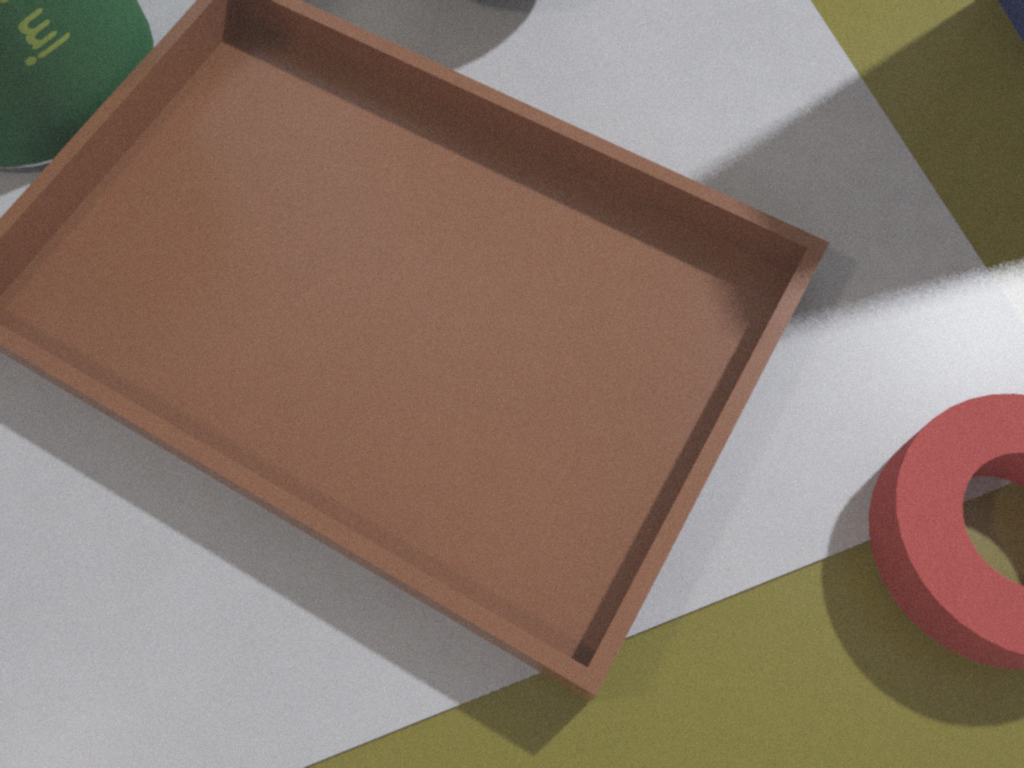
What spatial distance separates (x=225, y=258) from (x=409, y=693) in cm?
12.7

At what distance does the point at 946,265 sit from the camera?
263 mm

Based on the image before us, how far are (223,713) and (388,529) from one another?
0.056 meters

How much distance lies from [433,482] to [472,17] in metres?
0.152

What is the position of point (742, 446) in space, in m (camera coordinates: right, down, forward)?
(0.059, 0.016, 0.244)

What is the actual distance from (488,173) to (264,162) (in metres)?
0.065

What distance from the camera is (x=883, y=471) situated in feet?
0.779

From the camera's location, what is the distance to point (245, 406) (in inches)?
9.70

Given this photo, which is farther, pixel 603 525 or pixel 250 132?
pixel 250 132

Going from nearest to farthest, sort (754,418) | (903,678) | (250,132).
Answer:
(903,678) < (754,418) < (250,132)

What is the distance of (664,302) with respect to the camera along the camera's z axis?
256 mm

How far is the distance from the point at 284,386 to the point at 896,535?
0.505ft

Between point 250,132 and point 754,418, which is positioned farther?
point 250,132

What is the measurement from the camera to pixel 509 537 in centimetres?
23.2

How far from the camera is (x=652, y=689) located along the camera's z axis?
0.730 ft

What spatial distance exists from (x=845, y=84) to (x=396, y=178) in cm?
13.8

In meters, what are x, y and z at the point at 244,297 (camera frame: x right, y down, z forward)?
(-0.072, -0.023, 0.258)

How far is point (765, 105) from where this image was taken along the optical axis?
0.285m

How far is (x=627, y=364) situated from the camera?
0.250 metres

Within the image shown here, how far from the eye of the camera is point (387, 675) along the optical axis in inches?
8.79

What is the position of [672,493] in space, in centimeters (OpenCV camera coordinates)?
(4.0, 2.7, 23.6)

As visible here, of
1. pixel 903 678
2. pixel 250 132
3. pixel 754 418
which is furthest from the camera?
pixel 250 132
